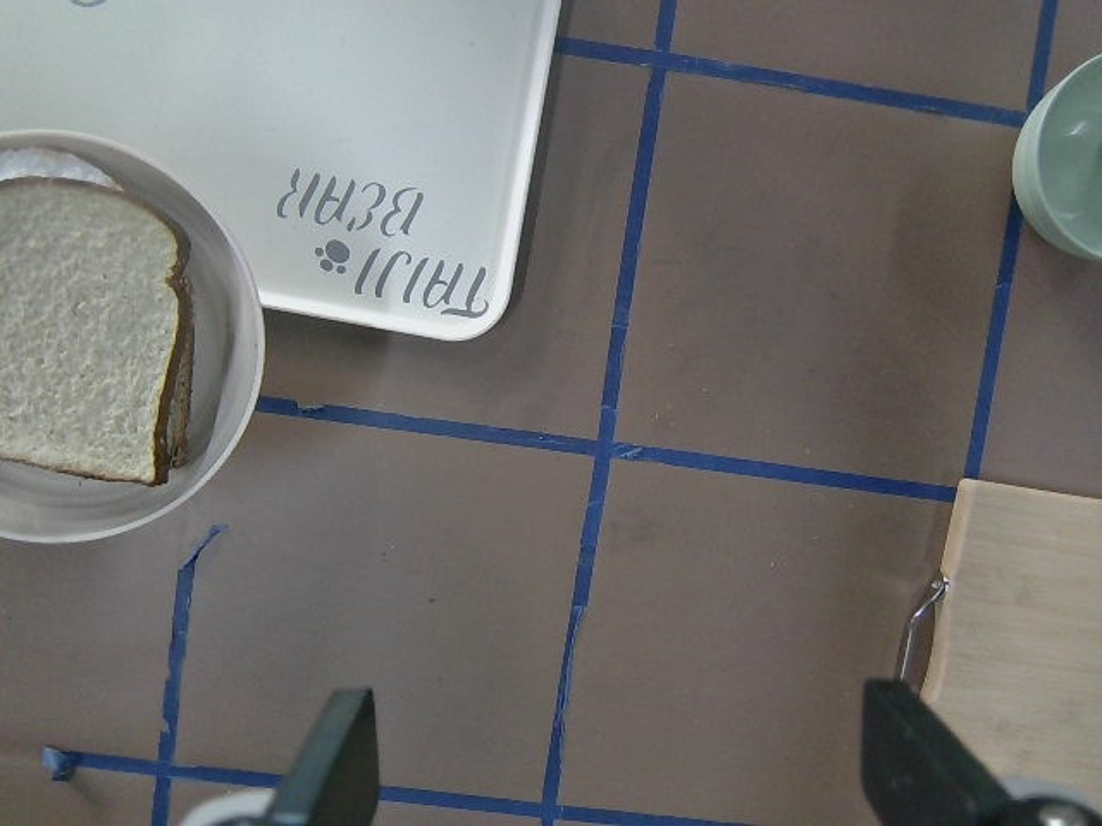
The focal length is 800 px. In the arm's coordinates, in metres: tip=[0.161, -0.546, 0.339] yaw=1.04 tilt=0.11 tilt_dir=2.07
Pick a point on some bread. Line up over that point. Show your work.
Bread: at (97, 334)
Going straight down, the gripper lands at: (546, 495)
Offset right in the picture ≈ -0.199 m
Offset up in the picture ≈ 0.093 m
Picture right, in the arm's axes = (cos(yaw), sin(yaw)) = (cos(1.04), sin(1.04)) = (0.506, 0.862)
Picture up, in the arm's axes = (-sin(yaw), cos(yaw)) = (-0.862, 0.506)
Move = offset right × picture right + offset up × picture up = -0.199 × (0.506, 0.862) + 0.093 × (-0.862, 0.506) = (-0.181, -0.124) m
New position = tip + move = (0.161, -0.546) + (-0.181, -0.124) = (-0.020, -0.670) m
Length of the move = √((-0.181)² + (-0.124)²) = 0.219 m
Lined up before moving (within 0.02 m)? 0.219 ≥ 0.02, so no
